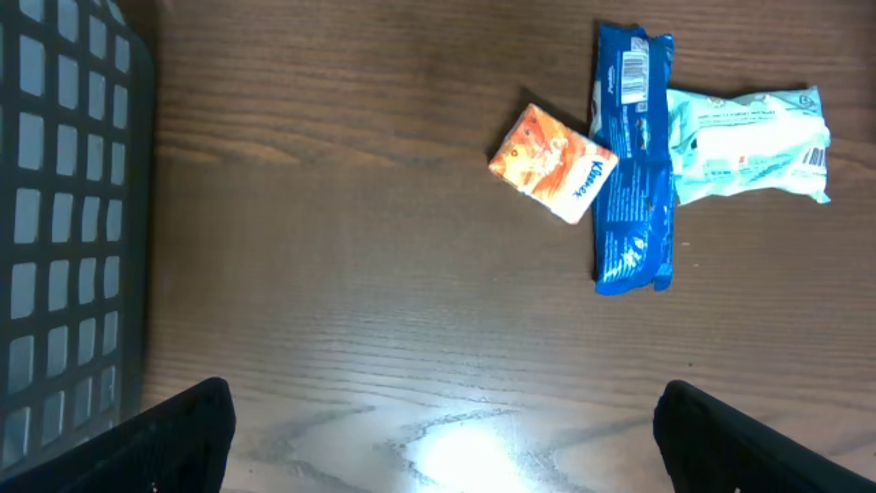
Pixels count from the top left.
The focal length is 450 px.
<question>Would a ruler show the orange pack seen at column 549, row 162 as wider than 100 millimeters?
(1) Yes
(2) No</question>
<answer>2</answer>
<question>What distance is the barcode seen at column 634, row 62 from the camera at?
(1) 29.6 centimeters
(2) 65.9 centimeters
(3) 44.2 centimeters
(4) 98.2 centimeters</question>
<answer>1</answer>
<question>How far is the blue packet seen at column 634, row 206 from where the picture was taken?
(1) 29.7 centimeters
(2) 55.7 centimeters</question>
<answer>1</answer>
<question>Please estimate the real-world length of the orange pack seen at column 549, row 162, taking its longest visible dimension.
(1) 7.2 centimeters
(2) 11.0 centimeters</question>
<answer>1</answer>
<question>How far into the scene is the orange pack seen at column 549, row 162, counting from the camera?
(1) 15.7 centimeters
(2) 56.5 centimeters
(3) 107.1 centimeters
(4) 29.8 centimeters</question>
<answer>4</answer>
